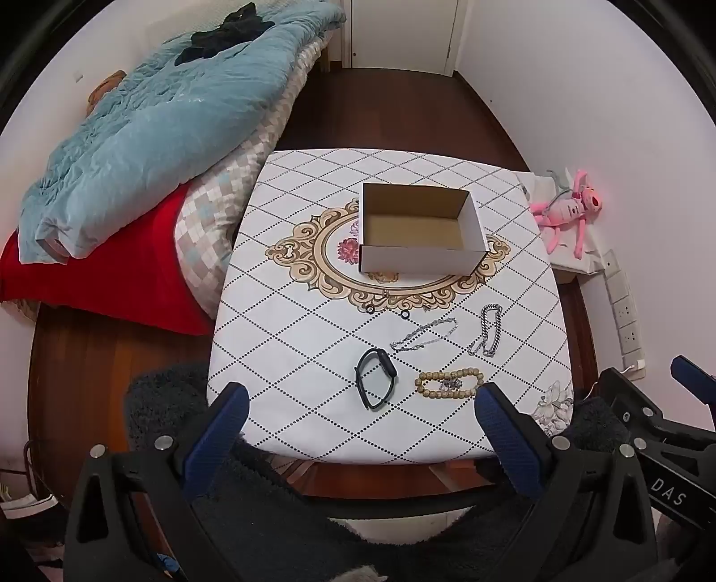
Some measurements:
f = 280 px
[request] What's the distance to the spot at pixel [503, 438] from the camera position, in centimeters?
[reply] Around 8.0 centimeters
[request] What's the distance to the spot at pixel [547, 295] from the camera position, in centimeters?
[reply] Around 39.0 centimeters
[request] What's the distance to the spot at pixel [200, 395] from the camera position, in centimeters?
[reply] Around 30.3 centimeters
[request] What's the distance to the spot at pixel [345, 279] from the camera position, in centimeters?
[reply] Around 39.2 centimeters
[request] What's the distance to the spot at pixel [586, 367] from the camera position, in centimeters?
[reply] Around 73.2 centimeters
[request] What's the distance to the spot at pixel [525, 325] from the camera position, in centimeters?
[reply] Around 37.0 centimeters
